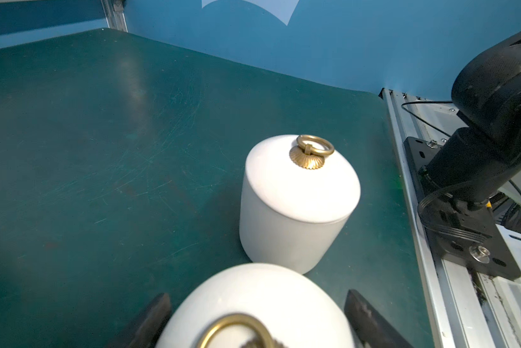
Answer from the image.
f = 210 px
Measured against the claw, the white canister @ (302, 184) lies right.
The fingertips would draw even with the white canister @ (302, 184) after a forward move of 45mm.
